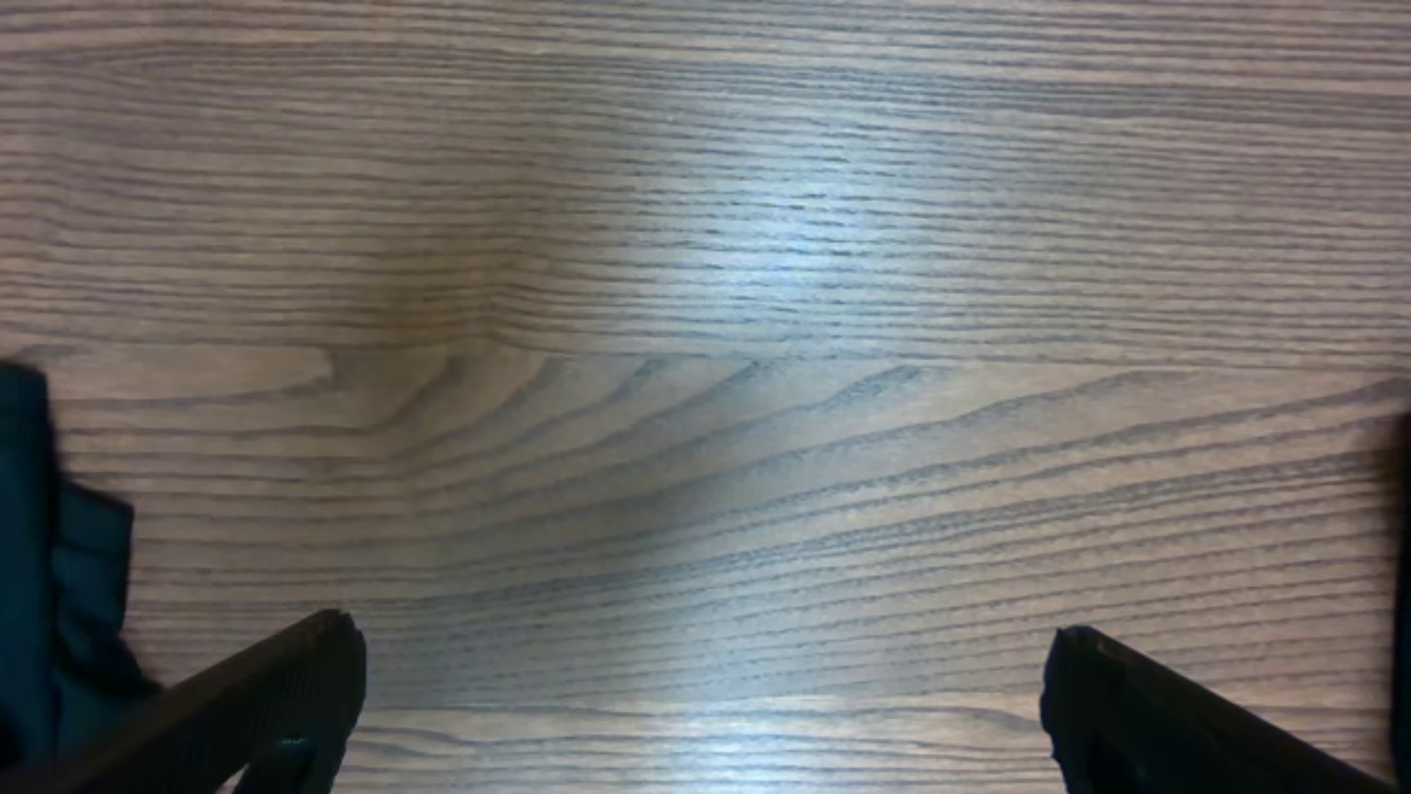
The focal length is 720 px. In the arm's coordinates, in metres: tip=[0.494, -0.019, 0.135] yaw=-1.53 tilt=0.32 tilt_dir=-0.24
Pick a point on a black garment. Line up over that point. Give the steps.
Black garment: at (71, 676)
Spot straight below the gripper: (666, 439)
Error right in the image: about -0.181 m
Error up in the image: about -0.071 m
Image right, in the arm's axes = (cos(yaw), sin(yaw)) = (cos(-1.53), sin(-1.53)) = (0.041, -0.999)
Image up, in the arm's axes = (-sin(yaw), cos(yaw)) = (0.999, 0.041)
Move = error right * image right + error up * image up = -0.181 * (0.041, -0.999) + (-0.071) * (0.999, 0.041) = (-0.078, 0.178) m
New position = tip + move = (0.494, -0.019) + (-0.078, 0.178) = (0.416, 0.159) m
Length of the move = sqrt((-0.078)^2 + 0.178^2) = 0.194 m
Lined up already (within 0.02 m)? 0.194 >= 0.02, so no
